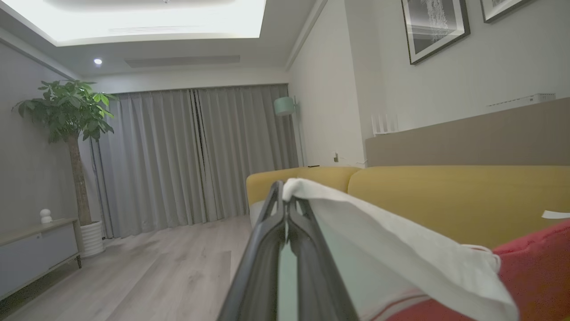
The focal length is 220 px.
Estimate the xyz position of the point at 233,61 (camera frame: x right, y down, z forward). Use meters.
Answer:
(-0.768, -1.614, 3.210)

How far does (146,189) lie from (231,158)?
1.328 m

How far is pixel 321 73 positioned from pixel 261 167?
1728 millimetres

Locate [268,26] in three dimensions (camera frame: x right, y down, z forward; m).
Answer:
(-0.188, -1.685, 2.515)

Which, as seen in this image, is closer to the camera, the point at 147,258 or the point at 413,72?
the point at 413,72

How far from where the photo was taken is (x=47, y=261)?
65.12 inches

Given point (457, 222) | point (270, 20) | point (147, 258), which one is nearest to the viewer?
point (457, 222)

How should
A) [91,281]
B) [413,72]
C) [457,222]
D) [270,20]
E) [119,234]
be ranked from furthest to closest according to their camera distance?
[119,234] > [270,20] > [91,281] > [413,72] > [457,222]

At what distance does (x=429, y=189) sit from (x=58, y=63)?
402.5 centimetres

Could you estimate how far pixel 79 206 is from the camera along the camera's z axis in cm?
237.5

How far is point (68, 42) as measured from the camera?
7.396 feet

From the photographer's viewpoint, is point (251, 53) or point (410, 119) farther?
point (251, 53)

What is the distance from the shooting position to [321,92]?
2428mm

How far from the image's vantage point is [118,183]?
3098 millimetres

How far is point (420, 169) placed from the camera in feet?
3.331

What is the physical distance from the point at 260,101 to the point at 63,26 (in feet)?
7.929

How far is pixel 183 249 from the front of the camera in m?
2.274

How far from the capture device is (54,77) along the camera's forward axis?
97.40 inches

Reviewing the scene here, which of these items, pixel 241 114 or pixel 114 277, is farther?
pixel 241 114

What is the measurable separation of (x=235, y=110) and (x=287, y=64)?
3.519 feet

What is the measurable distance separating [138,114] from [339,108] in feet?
9.588

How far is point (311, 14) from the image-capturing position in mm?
2283

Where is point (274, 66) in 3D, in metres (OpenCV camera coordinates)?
(-0.167, -1.683, 3.514)
